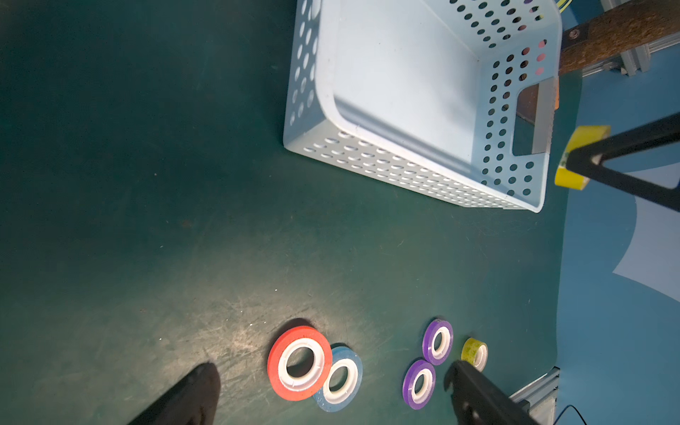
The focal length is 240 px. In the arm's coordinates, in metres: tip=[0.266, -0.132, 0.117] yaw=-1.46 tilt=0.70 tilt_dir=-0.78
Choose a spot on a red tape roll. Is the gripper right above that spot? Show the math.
Red tape roll: pixel (303, 337)
Spot straight below the gripper: (261, 288)
Error right in the picture ~ 0.031 m
Error up in the picture ~ -0.043 m
Picture right, in the arm's axes = (cos(yaw), sin(yaw)) = (cos(-1.46), sin(-1.46)) = (0.111, -0.994)
Picture up, in the arm's axes = (-sin(yaw), cos(yaw)) = (0.994, 0.111)
Move = error right * picture right + error up * picture up = 0.031 * (0.111, -0.994) + (-0.043) * (0.994, 0.111) = (-0.039, -0.036) m
Goal = tip + move = (0.266, -0.132) + (-0.039, -0.036) = (0.227, -0.168) m
Length of the move = sqrt((-0.039)**2 + (-0.036)**2) = 0.053 m
Lined up (within 0.02 m)? 0.053 >= 0.02, so no
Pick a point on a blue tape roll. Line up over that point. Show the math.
Blue tape roll: pixel (331, 402)
Spot straight below the gripper: (261, 288)
Error right in the picture ~ 0.061 m
Error up in the picture ~ -0.110 m
Picture right, in the arm's axes = (cos(yaw), sin(yaw)) = (cos(-1.46), sin(-1.46)) = (0.111, -0.994)
Picture up, in the arm's axes = (-sin(yaw), cos(yaw)) = (0.994, 0.111)
Move = error right * picture right + error up * picture up = 0.061 * (0.111, -0.994) + (-0.110) * (0.994, 0.111) = (-0.103, -0.073) m
Goal = tip + move = (0.266, -0.132) + (-0.103, -0.073) = (0.163, -0.205) m
Length of the move = sqrt((-0.103)**2 + (-0.073)**2) = 0.126 m
Lined up already (within 0.02 m)? 0.126 >= 0.02, so no
